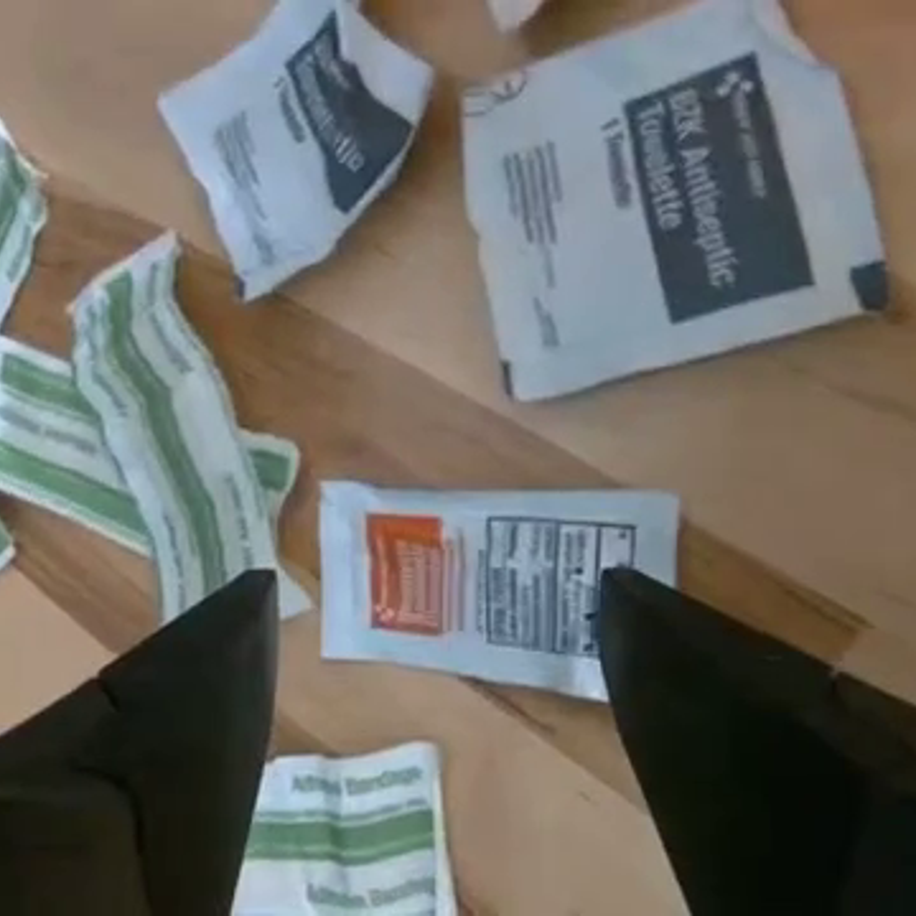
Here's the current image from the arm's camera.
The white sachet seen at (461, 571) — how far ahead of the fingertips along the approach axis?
Roughly 3.0 cm ahead of the tips.
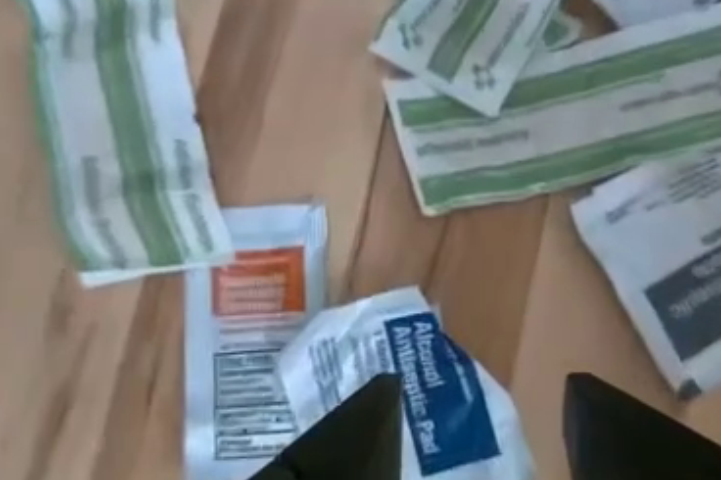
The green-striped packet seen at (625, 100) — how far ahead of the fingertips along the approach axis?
Roughly 6.6 cm ahead of the tips.
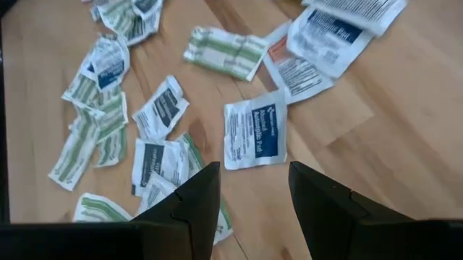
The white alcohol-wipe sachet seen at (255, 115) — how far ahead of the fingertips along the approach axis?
Roughly 6.5 cm ahead of the tips.
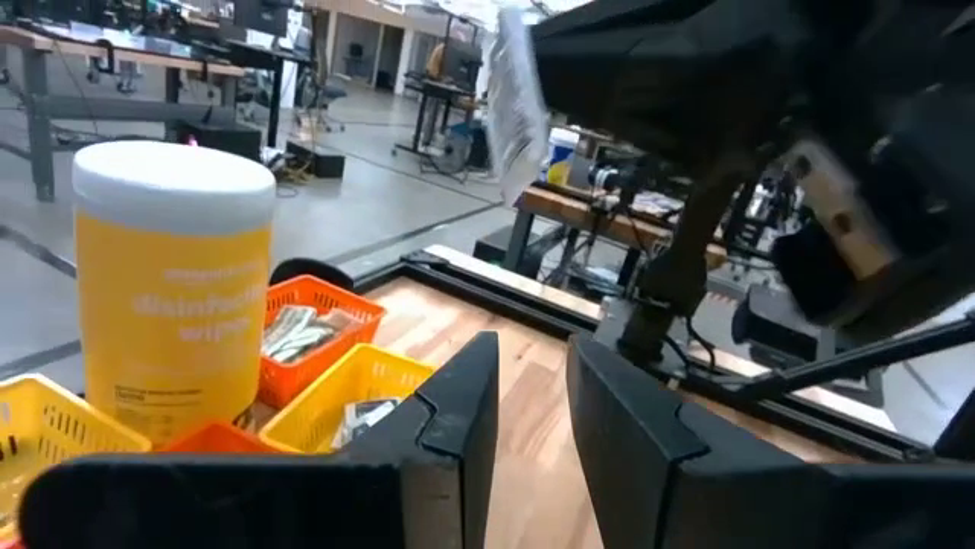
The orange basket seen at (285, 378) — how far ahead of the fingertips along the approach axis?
Roughly 25.3 cm ahead of the tips.
